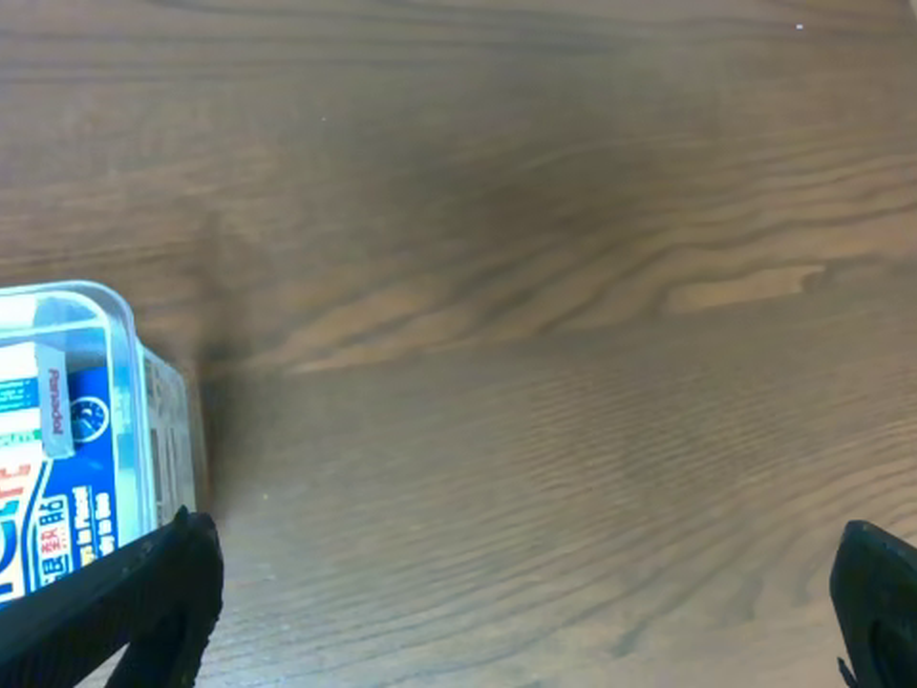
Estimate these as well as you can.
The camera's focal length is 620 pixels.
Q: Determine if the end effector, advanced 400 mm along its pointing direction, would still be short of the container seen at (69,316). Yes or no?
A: no
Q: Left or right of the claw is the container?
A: Left for the container.
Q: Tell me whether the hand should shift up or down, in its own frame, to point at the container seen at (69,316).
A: You'd move down.
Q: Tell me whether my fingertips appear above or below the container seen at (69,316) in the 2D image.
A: The fingertips appear below the container seen at (69,316) in the 2D image.
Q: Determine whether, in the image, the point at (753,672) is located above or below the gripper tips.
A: In the image, the point at (753,672) is below the gripper tips.
